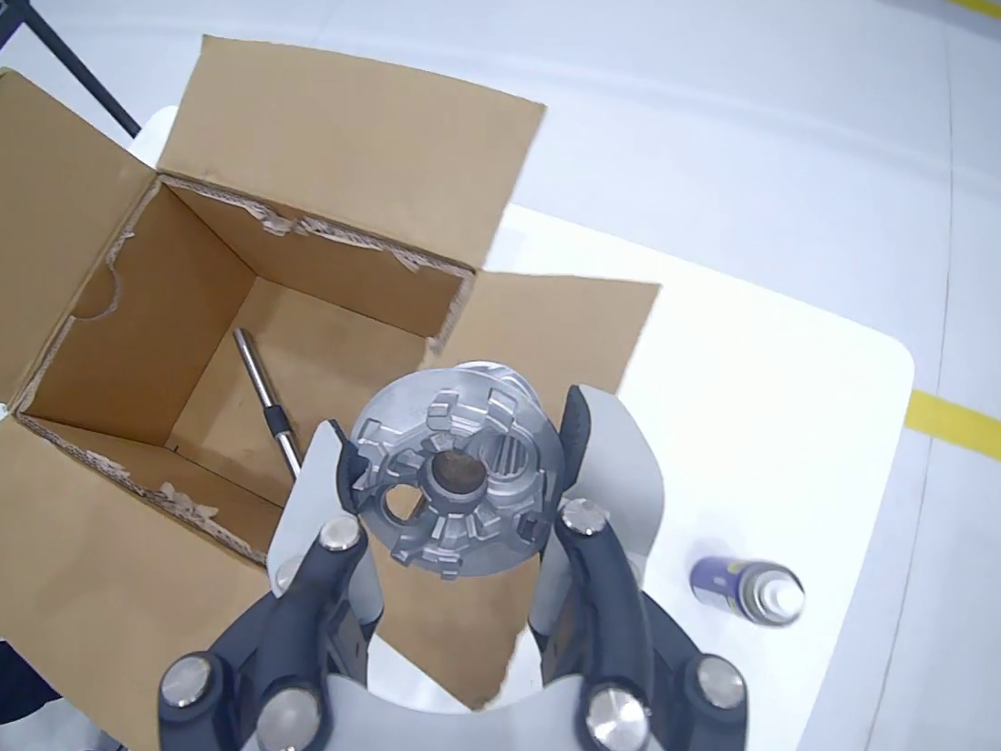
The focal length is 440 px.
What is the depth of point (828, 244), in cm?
107.5
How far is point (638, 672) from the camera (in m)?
0.065
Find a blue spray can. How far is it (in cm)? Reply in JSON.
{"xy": [747, 590], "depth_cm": 29.2}
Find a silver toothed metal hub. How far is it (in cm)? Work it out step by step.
Pixel: (456, 480)
Endpoints: (448, 369), (468, 575)
Span in pixels = sqrt((468 - 448)^2 + (575 - 369)^2) = 207 px
Real span: about 6.3 cm
Distance = focal length * real span / span in pixels = 440 * 6.3 / 207 = 13.4 cm
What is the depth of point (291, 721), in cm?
5.7
